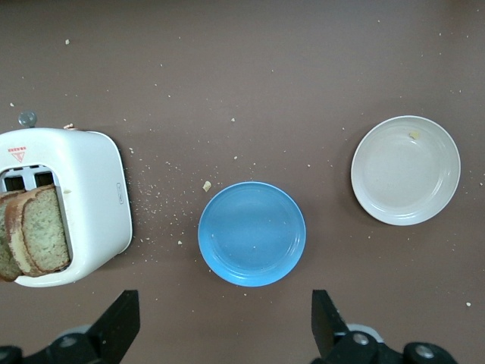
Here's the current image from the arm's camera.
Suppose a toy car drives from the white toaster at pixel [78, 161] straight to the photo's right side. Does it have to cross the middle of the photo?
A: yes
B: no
A

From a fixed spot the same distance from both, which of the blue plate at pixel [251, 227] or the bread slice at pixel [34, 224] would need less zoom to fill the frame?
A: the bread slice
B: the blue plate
B

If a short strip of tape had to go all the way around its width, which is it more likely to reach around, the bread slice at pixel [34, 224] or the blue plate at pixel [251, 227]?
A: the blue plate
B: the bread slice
B

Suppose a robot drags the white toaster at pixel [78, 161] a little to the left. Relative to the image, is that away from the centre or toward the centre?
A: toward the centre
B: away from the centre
B

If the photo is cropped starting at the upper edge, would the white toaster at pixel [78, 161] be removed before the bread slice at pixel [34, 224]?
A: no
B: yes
B

